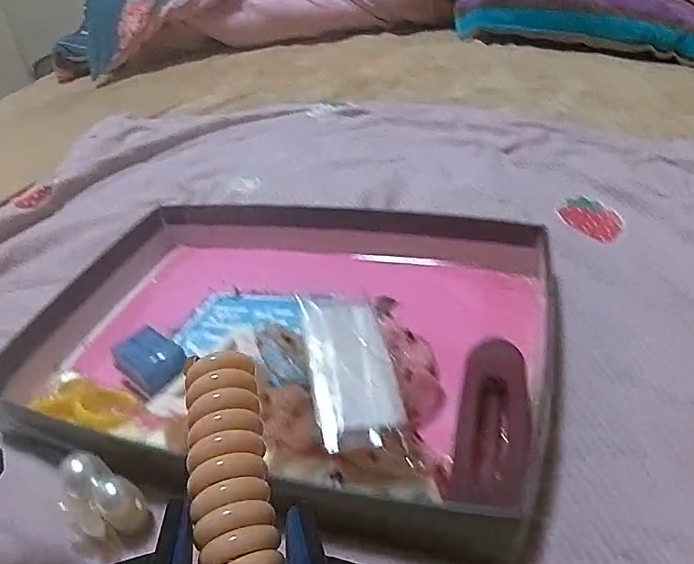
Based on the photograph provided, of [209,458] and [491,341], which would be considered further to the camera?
[491,341]

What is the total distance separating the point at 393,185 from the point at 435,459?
302mm

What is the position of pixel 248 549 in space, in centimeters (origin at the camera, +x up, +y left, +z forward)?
(-5.4, 1.9, 10.3)

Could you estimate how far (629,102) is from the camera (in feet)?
2.406

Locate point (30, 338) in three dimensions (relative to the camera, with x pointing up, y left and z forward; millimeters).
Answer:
(-32, 201, 319)

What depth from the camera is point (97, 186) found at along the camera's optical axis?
1.897 ft

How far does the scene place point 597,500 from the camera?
0.737ft

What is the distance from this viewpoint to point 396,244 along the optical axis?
1.311 ft

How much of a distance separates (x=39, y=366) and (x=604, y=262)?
39.5 cm

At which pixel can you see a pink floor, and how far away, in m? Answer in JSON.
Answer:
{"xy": [426, 300], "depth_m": 0.361}

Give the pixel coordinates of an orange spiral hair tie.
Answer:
(230, 473)

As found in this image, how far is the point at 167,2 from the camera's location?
115.7 cm

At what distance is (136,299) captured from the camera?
1.301ft

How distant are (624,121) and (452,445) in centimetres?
60.1

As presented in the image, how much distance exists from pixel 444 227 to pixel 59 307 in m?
0.268

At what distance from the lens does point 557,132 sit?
23.37 inches

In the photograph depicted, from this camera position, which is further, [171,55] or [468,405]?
[171,55]

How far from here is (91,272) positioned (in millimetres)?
376

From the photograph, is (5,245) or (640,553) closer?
(640,553)

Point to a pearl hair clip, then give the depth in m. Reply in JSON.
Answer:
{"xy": [101, 505], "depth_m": 0.216}
